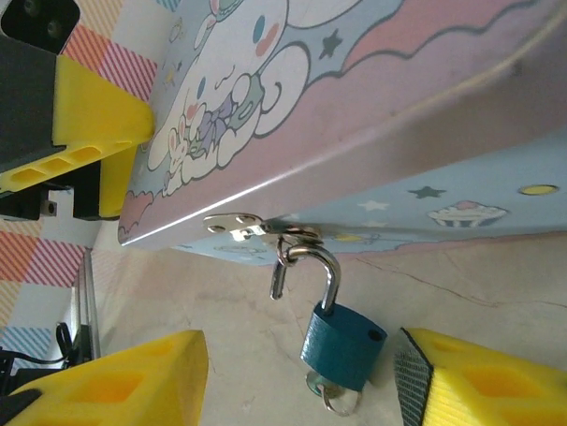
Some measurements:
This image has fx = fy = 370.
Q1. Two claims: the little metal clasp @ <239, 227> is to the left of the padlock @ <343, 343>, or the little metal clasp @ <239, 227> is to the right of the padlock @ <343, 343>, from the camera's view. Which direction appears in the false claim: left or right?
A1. Right

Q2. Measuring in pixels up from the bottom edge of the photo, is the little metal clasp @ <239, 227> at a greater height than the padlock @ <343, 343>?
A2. Yes

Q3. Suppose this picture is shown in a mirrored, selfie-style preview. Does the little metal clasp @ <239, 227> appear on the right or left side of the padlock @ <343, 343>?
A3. Right

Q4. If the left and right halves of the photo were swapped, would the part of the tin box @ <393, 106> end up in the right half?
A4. No

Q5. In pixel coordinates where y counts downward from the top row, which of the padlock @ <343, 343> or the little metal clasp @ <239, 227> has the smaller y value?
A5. The little metal clasp

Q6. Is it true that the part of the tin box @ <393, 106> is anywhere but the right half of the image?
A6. No

